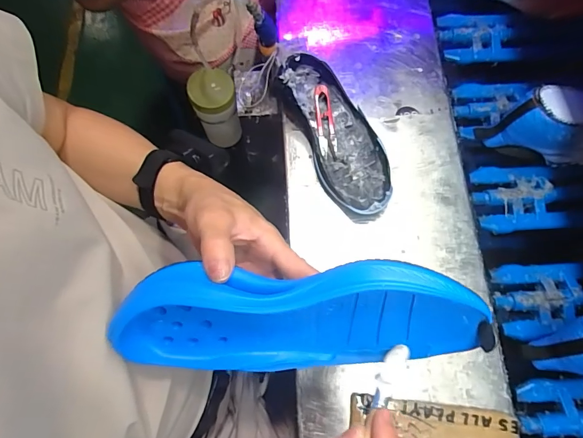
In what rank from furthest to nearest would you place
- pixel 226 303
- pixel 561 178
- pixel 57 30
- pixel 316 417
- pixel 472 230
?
pixel 57 30
pixel 561 178
pixel 472 230
pixel 316 417
pixel 226 303

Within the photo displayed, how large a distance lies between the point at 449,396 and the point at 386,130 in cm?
34.6

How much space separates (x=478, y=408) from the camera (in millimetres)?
426

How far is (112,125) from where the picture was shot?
0.438m

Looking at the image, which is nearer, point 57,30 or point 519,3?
point 519,3

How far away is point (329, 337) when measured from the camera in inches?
12.42

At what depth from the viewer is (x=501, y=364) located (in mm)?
444

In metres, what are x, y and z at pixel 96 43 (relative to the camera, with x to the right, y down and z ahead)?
(-0.875, -0.789, 1.725)

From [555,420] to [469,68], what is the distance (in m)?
0.533

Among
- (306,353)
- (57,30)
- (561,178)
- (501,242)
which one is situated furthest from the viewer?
(57,30)

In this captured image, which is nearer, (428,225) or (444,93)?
(428,225)

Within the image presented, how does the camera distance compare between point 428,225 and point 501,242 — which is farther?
point 501,242

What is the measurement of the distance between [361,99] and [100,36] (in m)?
1.635

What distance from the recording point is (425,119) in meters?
0.550

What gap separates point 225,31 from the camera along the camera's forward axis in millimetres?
801

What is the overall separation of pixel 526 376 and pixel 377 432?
0.317 meters

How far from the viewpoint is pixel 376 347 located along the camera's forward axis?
323 mm

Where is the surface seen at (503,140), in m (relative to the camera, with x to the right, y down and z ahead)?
(0.291, -0.107, 0.527)

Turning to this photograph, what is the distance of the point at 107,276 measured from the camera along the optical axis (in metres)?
0.318

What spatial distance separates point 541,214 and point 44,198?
1.931 ft

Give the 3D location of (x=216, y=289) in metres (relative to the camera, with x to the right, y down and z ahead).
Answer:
(-0.054, 0.051, 0.278)

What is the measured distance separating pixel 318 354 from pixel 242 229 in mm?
123

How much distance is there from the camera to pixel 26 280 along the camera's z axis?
25.6 centimetres
